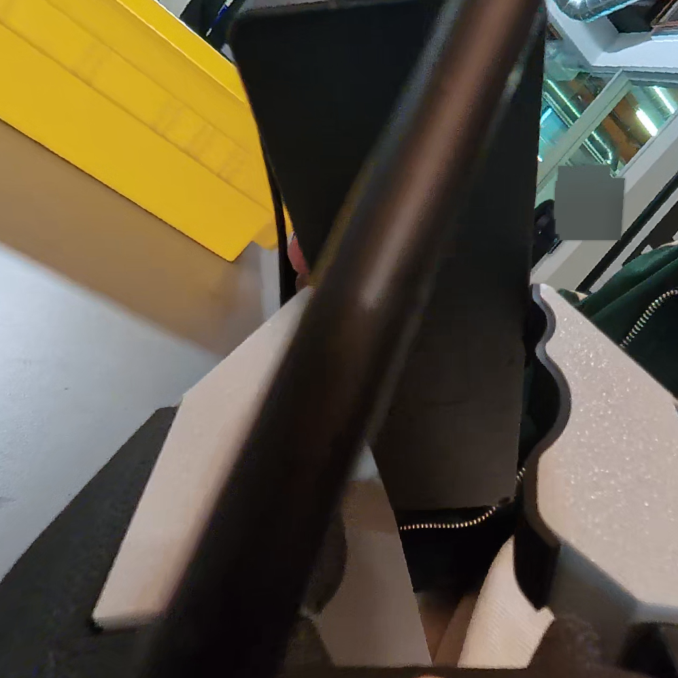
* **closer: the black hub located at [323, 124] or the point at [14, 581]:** point at [14, 581]
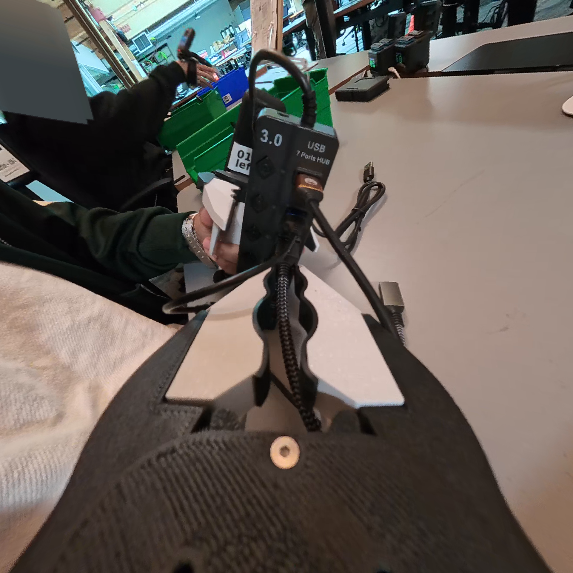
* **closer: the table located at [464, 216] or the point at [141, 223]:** table located at [464, 216]
